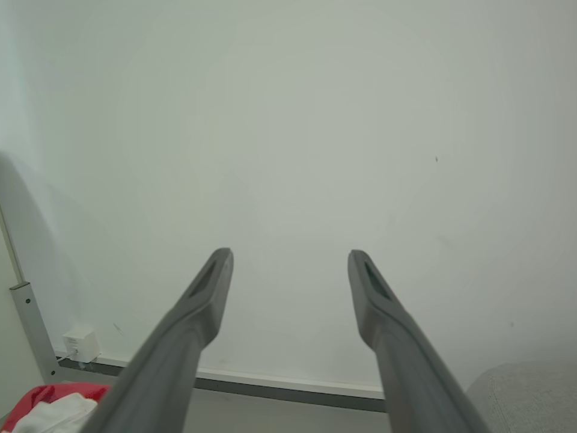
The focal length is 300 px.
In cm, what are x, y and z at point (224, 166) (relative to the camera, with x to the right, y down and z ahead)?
(-14.0, -10.6, 65.7)

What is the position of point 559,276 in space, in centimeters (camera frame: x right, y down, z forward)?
(50.0, 10.9, 51.1)

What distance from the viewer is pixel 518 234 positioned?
51.8cm

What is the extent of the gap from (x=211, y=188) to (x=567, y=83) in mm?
670

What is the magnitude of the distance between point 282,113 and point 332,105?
0.323 ft

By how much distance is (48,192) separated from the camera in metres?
0.820

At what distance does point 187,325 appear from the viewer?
7.7 centimetres

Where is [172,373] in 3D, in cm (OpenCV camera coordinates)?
(-2.7, 3.6, 6.5)

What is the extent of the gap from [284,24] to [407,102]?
0.870 feet

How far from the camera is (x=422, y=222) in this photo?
56.3 centimetres

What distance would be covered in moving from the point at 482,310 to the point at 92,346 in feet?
3.482

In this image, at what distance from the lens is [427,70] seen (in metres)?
0.513

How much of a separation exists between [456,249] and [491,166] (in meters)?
0.161

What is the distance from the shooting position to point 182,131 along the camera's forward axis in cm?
66.7

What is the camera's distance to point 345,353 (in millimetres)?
667

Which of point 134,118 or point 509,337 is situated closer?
point 509,337

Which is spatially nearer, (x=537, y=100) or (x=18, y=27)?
(x=537, y=100)

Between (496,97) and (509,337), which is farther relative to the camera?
(509,337)

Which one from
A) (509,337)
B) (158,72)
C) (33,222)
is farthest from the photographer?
(33,222)

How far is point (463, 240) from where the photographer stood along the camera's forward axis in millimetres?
548

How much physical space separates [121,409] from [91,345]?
3.489 ft

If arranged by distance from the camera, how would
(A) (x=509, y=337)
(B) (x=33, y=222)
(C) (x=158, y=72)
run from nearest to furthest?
1. (A) (x=509, y=337)
2. (C) (x=158, y=72)
3. (B) (x=33, y=222)

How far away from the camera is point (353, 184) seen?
0.587m
